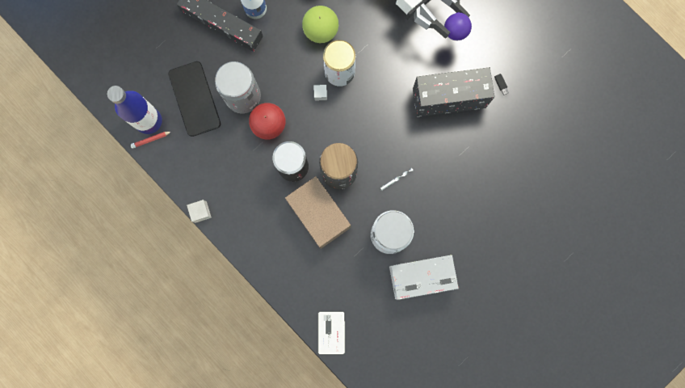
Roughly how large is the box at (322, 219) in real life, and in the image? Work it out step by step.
Physical size ≈ 12.5 cm
Opposite edges: (300, 186), (335, 237)
Size in the image = √((335 − 300)² + (237 − 186)²) = 62 px
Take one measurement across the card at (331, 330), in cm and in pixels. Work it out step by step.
Physical size ≈ 8.5 cm
Opposite edges: (331, 312), (331, 353)
Size in the image = 353 − 312 = 41 px
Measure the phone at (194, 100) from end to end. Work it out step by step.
Physical size ≈ 15.4 cm
Opposite edges: (183, 66), (205, 132)
Size in the image = √((205 − 183)² + (132 − 66)²) = 70 px
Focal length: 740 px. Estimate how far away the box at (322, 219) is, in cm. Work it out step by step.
Depth = focal length × physical size ÷ size in the image = 740 × 12.5 ÷ 62 = 149.2 cm
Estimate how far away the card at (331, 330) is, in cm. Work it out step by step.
Depth = focal length × physical size ÷ size in the image = 740 × 8.5 ÷ 41 = 153.4 cm
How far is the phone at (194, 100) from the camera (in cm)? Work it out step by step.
Depth = focal length × physical size ÷ size in the image = 740 × 15.4 ÷ 70 = 162.8 cm
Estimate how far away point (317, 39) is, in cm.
158.1
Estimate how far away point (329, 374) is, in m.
2.176
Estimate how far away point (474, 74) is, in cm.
151.9
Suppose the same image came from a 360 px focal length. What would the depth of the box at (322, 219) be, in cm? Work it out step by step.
Depth = focal length × physical size ÷ size in the image = 360 × 12.5 ÷ 62 = 72.6 cm
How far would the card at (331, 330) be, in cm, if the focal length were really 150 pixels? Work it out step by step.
Depth = focal length × physical size ÷ size in the image = 150 × 8.5 ÷ 41 = 31.1 cm
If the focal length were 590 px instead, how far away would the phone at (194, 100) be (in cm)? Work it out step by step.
Depth = focal length × physical size ÷ size in the image = 590 × 15.4 ÷ 70 = 129.8 cm
